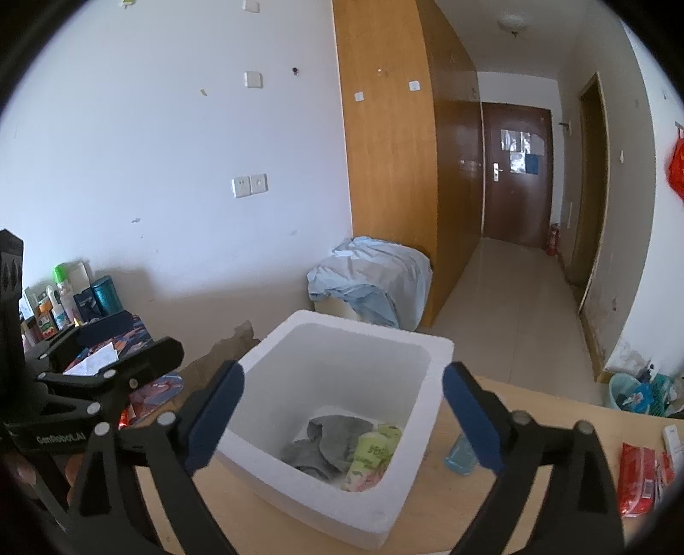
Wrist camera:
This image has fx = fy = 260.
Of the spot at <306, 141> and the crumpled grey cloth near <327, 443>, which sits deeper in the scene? the spot at <306, 141>
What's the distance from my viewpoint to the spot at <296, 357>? 27.4 cm
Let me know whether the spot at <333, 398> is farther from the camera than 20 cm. yes
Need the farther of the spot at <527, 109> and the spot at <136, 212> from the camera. the spot at <527, 109>
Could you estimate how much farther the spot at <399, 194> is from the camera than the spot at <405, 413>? 117.8 cm
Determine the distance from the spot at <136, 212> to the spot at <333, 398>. 88.9 cm
